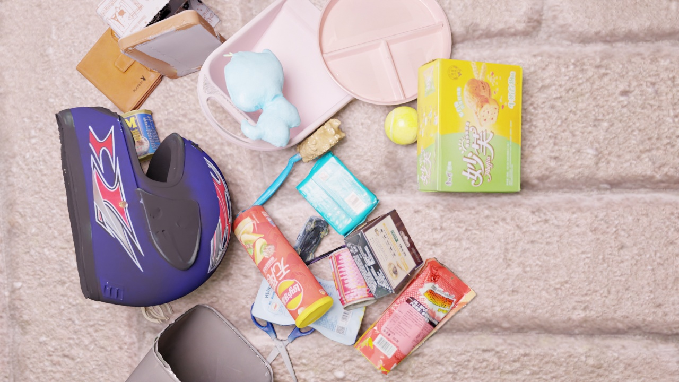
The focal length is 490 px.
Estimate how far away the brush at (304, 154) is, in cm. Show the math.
Edge pixels: (252, 204), (341, 130)
True size across the view ≈ 20.2 cm
Apparent size = √((341 − 252)² + (204 − 130)²) = 116 px
Depth = focal length × true size / apparent size = 490 × 20.2 / 116 = 85.3 cm
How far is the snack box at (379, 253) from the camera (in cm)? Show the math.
Edge pixels: (366, 223), (401, 289)
True size across the view ≈ 12.7 cm
Apparent size = √((401 − 366)² + (289 − 223)²) = 75 px
Depth = focal length × true size / apparent size = 490 × 12.7 / 75 = 83.0 cm
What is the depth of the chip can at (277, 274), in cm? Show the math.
Edge pixels: (245, 210), (319, 319)
True size across the view ≈ 22.0 cm
Apparent size = √((319 − 245)² + (319 − 210)²) = 132 px
Depth = focal length × true size / apparent size = 490 × 22.0 / 132 = 81.7 cm
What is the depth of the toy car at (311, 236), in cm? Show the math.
Edge pixels: (322, 218), (300, 256)
True size across the view ≈ 7.9 cm
Apparent size = √((322 − 300)² + (256 − 218)²) = 44 px
Depth = focal length × true size / apparent size = 490 × 7.9 / 44 = 88.0 cm
